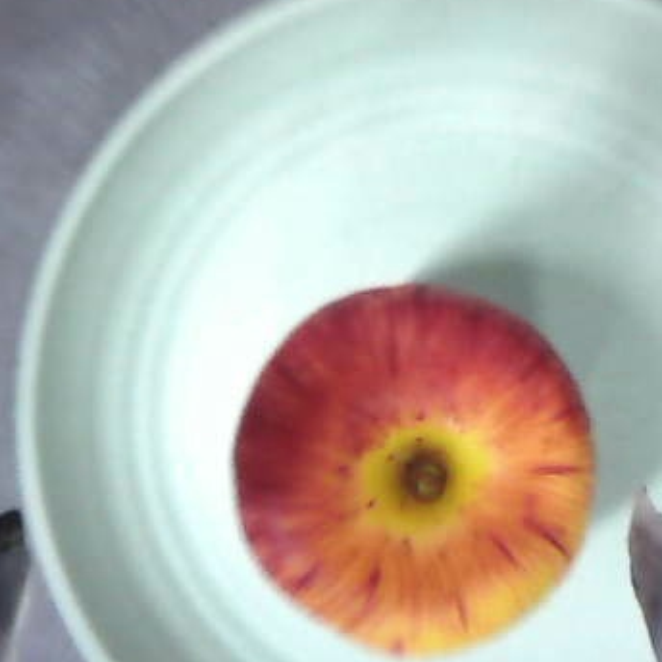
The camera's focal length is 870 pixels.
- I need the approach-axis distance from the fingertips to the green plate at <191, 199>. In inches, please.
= 3.9
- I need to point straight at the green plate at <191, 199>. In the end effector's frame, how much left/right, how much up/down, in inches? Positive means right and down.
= -1.4, -1.3
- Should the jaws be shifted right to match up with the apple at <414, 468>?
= Yes.
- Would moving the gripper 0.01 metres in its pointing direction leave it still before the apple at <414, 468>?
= Yes.
